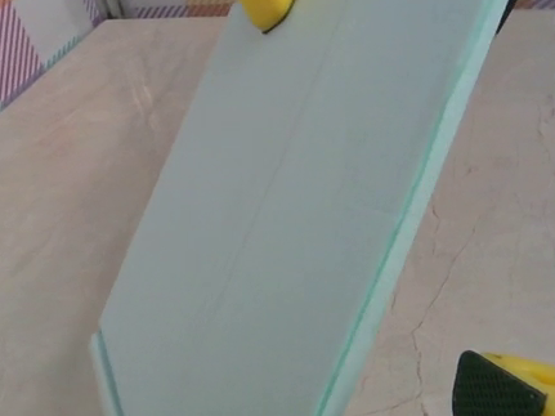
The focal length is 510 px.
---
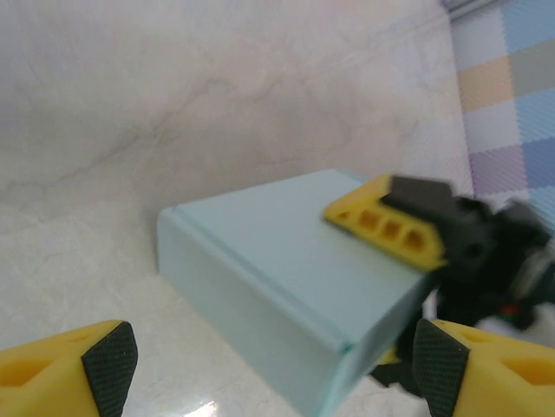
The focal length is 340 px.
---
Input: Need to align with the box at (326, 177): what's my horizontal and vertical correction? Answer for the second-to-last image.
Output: The planar move that aligns the end effector with the box at (326, 177) is 0.8in right and 1.3in up.
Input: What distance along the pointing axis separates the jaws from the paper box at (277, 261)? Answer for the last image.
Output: Looking down the gripper's axis, the fingertips are behind the paper box at (277, 261) by 1.9in.
